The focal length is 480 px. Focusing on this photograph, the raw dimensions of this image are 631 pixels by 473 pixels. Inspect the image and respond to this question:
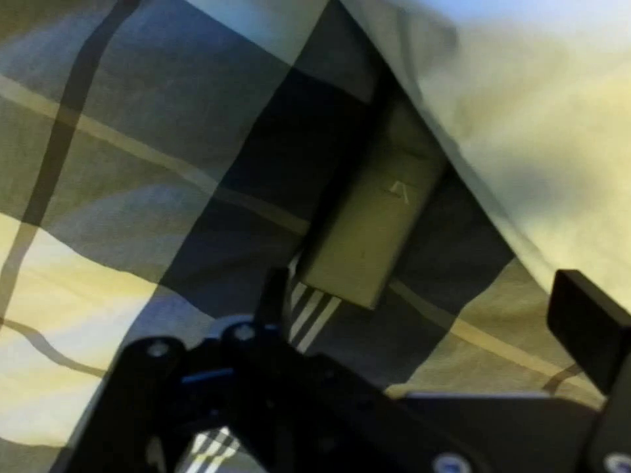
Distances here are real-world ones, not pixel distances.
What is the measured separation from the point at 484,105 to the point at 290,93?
0.318 feet

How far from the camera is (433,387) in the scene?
29.8 centimetres

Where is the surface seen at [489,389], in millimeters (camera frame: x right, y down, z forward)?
(108, 95, 296)

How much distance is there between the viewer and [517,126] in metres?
0.17

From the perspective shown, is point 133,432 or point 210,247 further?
point 210,247

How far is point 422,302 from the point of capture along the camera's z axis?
27.5 centimetres

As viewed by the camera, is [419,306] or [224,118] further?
[419,306]

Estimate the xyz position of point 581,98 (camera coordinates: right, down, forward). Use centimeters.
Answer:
(8.7, -4.5, 15.7)

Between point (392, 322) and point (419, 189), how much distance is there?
0.09 meters

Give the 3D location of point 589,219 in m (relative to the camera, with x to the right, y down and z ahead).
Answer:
(0.112, -0.007, 0.194)

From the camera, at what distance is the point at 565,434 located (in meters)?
0.08

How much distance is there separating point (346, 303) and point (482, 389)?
103 millimetres

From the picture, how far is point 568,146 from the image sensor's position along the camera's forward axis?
17.1 cm

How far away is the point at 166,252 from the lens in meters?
0.28

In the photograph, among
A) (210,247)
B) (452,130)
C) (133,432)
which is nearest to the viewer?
(133,432)

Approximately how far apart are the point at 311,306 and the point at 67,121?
0.529 feet

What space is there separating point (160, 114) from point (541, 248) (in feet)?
0.62

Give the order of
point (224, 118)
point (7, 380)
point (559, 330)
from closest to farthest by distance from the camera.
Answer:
point (559, 330) < point (224, 118) < point (7, 380)

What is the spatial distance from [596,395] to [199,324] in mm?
249

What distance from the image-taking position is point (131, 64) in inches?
9.00

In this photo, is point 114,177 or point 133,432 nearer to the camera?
point 133,432

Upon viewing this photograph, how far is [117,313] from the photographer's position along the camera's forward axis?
299 mm

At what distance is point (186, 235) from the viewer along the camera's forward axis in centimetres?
27.1
